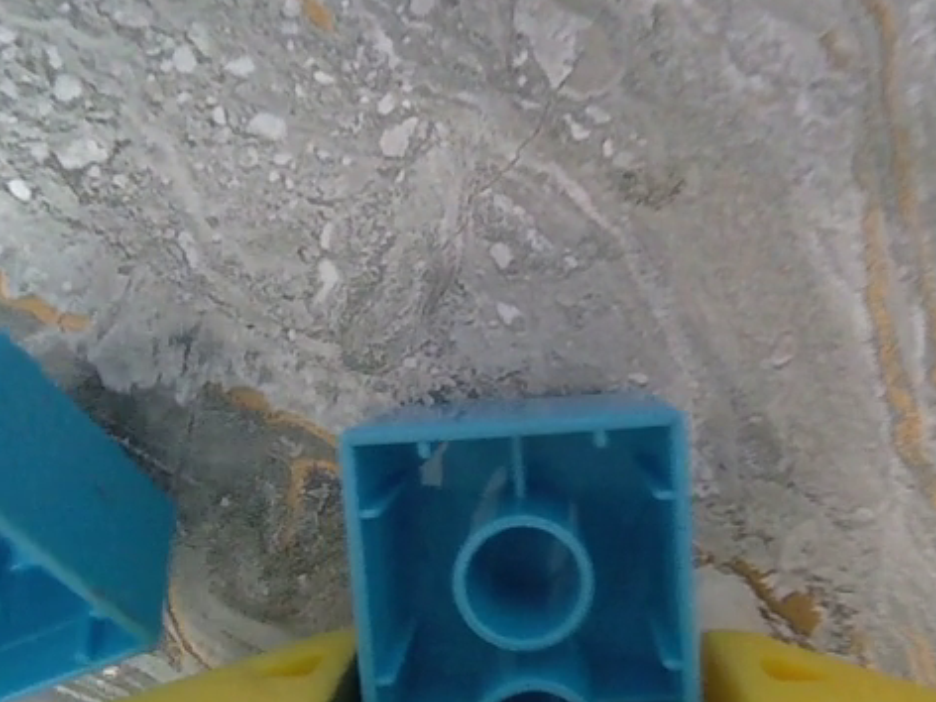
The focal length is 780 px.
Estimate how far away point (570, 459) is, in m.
0.08
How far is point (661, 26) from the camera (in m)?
0.09
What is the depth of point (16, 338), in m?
0.10
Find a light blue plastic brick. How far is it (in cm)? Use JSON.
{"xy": [524, 568], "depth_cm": 8.3}
